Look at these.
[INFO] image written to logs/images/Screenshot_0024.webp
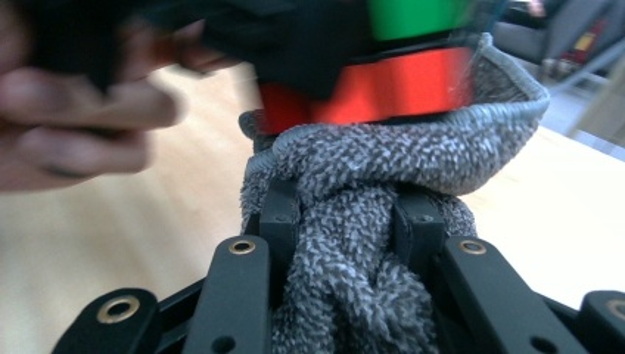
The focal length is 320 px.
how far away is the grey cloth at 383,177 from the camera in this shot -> 81mm
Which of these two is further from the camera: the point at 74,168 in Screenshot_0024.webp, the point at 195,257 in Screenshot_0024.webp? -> The point at 195,257 in Screenshot_0024.webp
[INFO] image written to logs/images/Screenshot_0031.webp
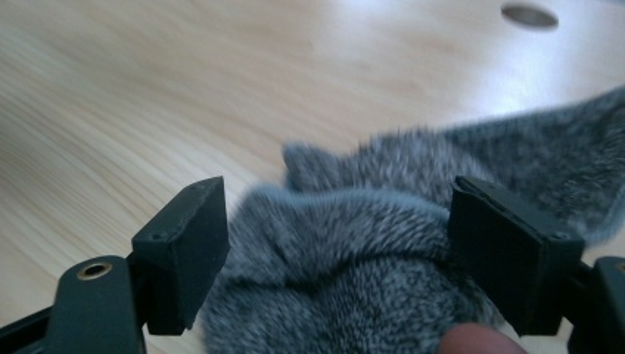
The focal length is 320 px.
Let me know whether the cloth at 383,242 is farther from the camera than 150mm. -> No
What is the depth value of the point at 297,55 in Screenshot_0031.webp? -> 239mm
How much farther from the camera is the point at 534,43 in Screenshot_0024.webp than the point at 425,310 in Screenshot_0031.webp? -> 2507mm
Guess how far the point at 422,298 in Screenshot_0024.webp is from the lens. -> 72mm
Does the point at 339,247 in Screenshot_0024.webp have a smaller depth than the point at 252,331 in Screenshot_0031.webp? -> Yes
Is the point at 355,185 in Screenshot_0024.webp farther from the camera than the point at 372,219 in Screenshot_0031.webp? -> No
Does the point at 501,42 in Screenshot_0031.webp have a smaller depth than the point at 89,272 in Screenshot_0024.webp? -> No
